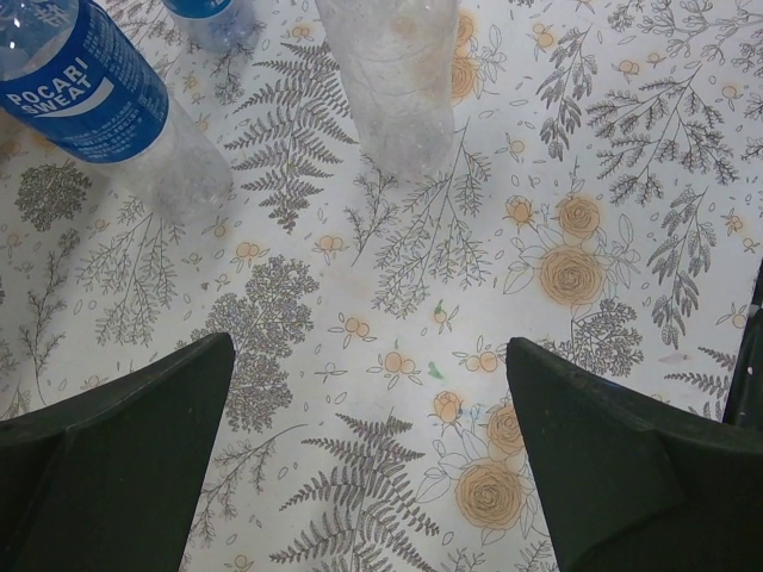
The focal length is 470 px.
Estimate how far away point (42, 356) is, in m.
0.334
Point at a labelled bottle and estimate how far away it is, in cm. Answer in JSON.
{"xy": [218, 24], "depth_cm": 33.7}
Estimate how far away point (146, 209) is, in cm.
35.0
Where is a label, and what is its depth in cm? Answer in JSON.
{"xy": [97, 100], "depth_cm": 20.8}
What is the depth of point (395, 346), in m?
0.307
